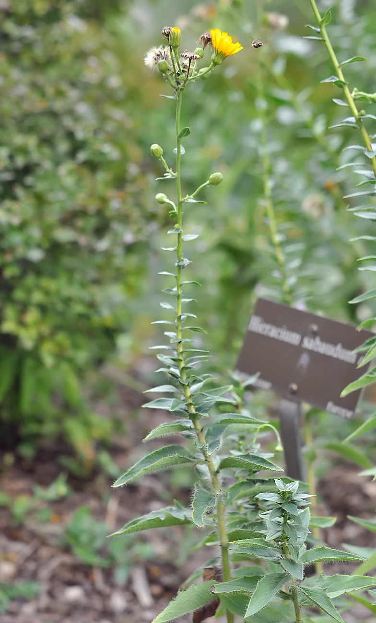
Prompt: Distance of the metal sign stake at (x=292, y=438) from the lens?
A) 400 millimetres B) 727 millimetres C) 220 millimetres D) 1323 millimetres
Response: B

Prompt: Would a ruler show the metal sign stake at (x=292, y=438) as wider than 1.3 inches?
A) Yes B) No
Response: B

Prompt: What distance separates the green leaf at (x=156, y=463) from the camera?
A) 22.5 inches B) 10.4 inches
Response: A

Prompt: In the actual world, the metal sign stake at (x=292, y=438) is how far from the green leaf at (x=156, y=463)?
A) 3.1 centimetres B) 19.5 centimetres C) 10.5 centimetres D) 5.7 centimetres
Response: B

